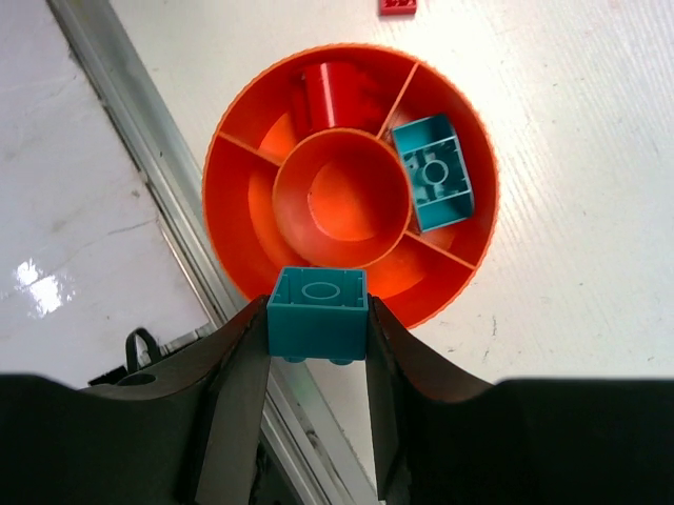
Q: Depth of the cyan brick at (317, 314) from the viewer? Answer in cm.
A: 13.1 cm from the camera.
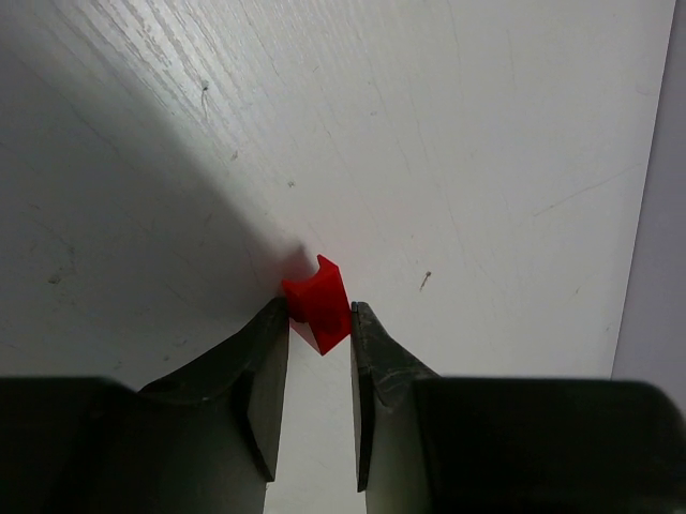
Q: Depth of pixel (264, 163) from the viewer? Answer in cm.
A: 12.0 cm from the camera.
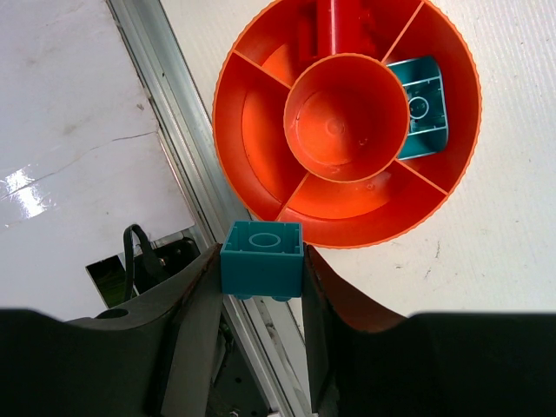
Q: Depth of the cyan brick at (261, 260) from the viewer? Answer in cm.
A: 13.1 cm from the camera.
